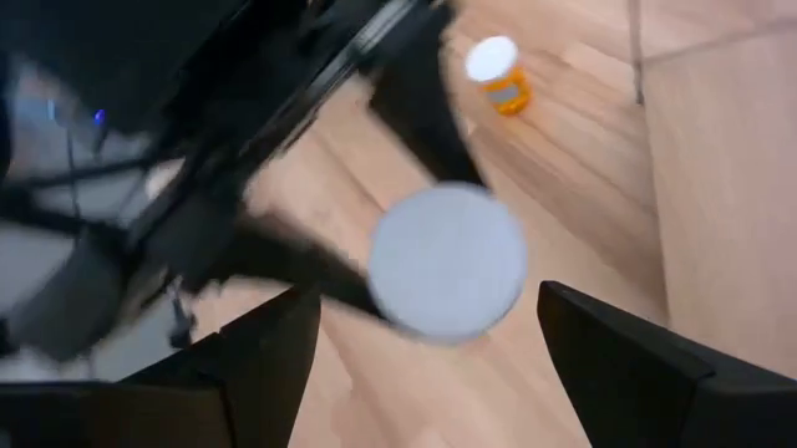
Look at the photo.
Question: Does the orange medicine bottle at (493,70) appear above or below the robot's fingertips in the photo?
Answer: In the photo, the orange medicine bottle at (493,70) is above the robot's fingertips.

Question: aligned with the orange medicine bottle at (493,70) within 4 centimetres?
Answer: No.

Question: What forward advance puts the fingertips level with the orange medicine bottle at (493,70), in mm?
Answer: 278 millimetres.

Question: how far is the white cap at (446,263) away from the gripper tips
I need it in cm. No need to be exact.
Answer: 1 centimetre.

